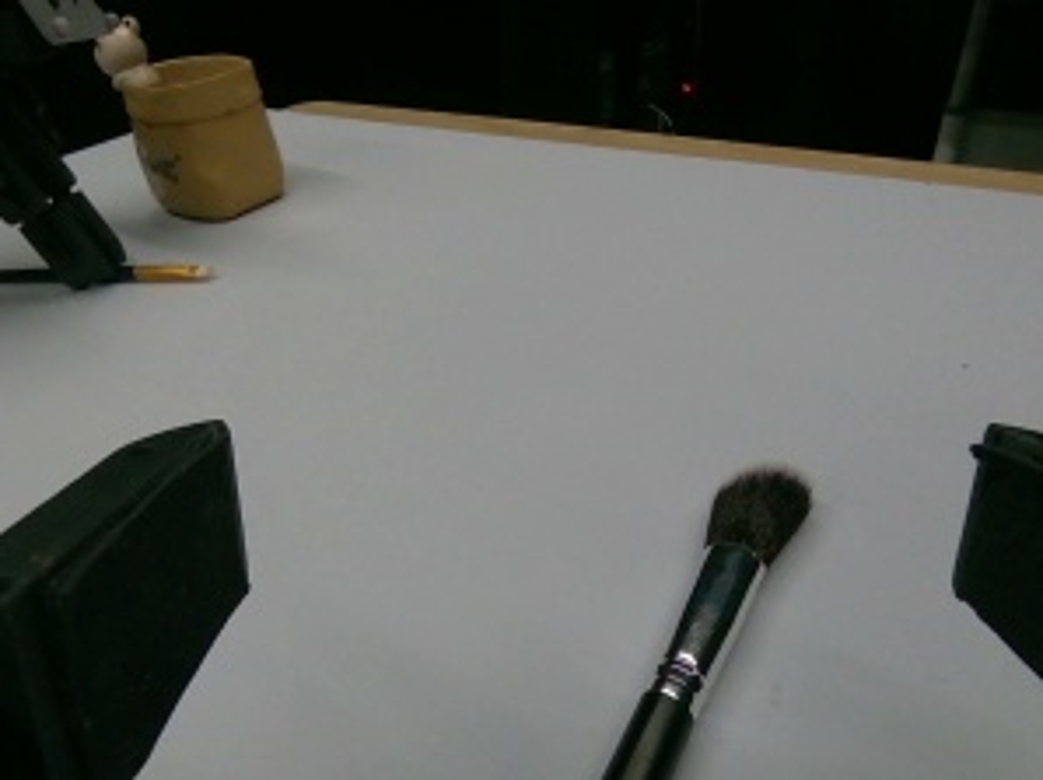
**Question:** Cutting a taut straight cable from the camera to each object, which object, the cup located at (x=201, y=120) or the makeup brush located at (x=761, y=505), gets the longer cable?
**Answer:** The cup

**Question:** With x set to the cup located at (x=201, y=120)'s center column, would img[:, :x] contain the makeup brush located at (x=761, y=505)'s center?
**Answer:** No

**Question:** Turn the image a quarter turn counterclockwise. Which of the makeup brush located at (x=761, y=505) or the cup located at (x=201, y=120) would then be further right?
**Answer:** The makeup brush

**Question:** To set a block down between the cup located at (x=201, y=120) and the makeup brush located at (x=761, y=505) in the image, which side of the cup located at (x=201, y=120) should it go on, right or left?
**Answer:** Right

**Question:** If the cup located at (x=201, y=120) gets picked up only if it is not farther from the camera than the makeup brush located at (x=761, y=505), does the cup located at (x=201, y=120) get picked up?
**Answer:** No

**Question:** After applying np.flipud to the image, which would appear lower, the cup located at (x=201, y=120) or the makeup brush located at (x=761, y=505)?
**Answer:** The cup

